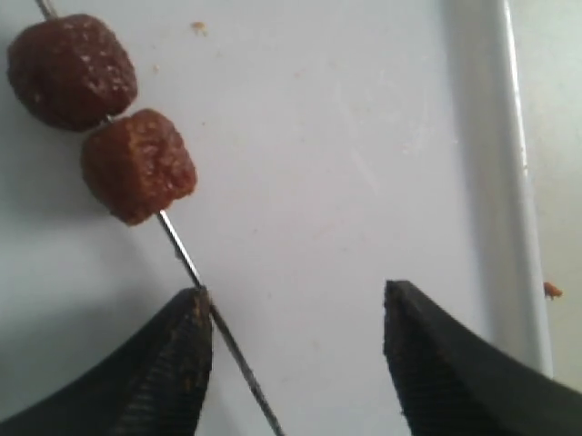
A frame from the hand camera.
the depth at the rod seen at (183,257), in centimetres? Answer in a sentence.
The camera is 13.3 centimeters from the rod seen at (183,257).

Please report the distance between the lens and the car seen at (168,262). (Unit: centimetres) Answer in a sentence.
This photo doesn't show any car.

